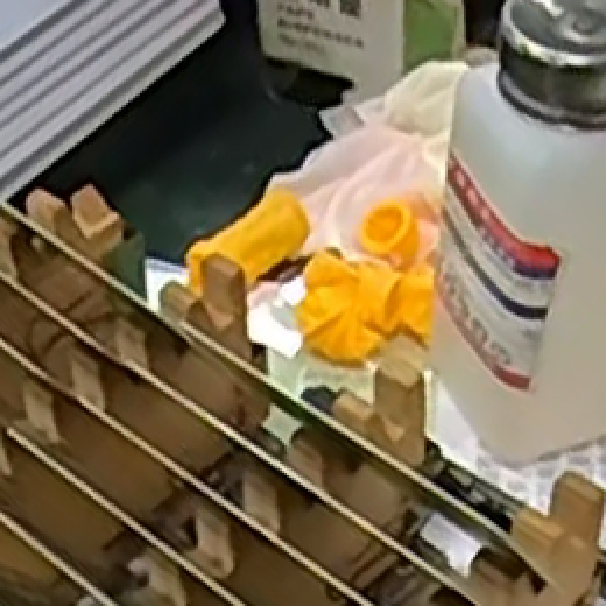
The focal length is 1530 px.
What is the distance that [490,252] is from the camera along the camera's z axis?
1.274 ft

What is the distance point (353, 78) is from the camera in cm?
53.6

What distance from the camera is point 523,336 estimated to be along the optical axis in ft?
1.292

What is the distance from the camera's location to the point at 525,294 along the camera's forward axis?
0.386m

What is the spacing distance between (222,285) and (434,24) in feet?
0.552

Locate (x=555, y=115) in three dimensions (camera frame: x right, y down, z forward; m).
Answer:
(0.060, -0.044, 0.366)

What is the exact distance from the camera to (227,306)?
14.92 inches

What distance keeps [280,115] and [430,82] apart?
0.062 metres

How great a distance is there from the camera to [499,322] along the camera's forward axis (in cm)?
39.7

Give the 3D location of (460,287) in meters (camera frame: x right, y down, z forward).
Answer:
(0.042, -0.004, 0.409)

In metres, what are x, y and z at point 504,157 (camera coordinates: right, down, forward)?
(0.049, -0.035, 0.378)

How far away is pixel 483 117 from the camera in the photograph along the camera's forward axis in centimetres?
38.2

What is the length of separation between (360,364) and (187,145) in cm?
12.0

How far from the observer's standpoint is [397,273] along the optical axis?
1.526 ft

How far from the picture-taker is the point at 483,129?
0.383 meters
